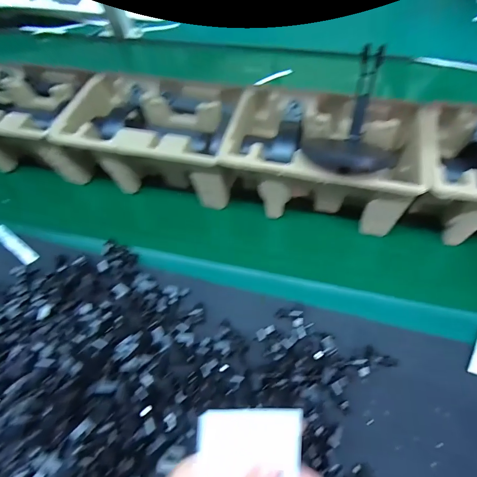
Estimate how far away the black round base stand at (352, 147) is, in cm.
36.3
